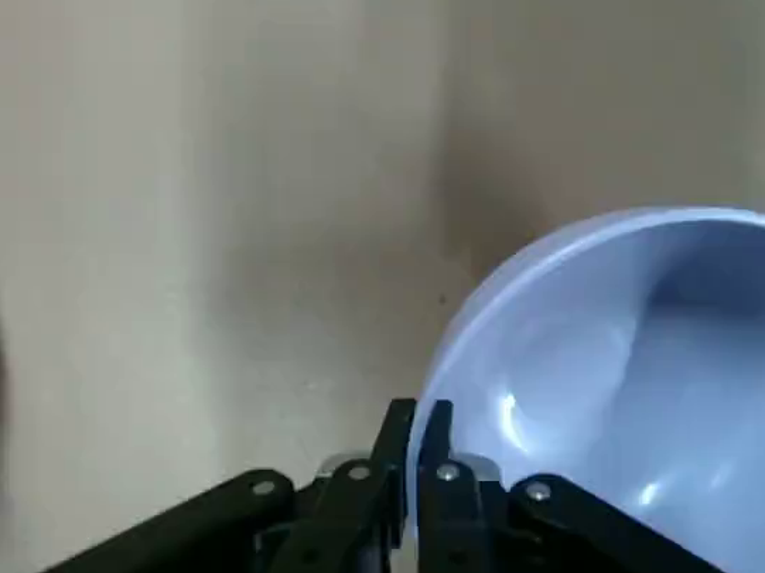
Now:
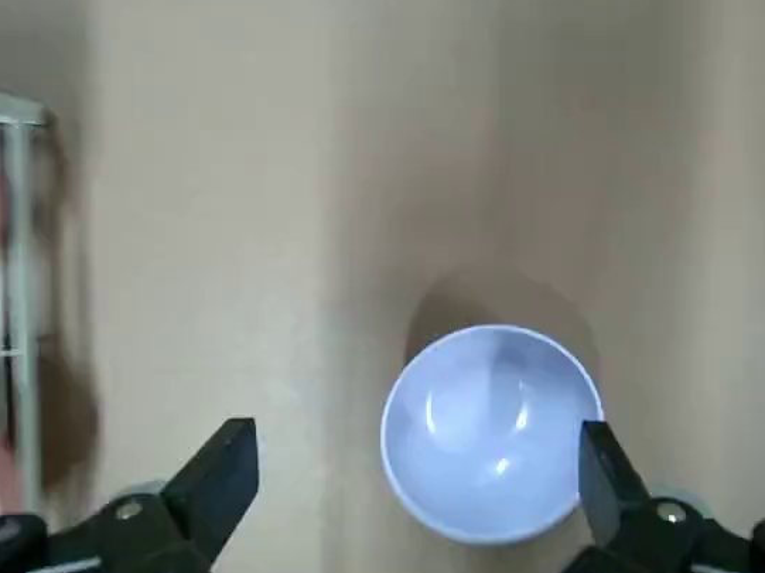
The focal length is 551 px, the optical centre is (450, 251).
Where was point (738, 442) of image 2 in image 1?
out of view
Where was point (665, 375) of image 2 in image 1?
out of view
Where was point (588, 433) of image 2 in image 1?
on the gripper
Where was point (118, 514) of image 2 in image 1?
on the gripper
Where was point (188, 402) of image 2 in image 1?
[146, 337]
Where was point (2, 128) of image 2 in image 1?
out of view
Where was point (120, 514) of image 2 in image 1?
on the gripper
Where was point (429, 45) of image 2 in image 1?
out of view
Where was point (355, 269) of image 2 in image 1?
[426, 121]
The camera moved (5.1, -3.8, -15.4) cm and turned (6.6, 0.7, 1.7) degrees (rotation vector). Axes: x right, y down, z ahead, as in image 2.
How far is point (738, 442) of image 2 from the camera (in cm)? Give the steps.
In image 1: out of view, so can't triangulate
Depth by eye: about 40.3 cm
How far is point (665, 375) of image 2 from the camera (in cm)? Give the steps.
In image 1: out of view, so can't triangulate
Depth by eye: about 39.5 cm
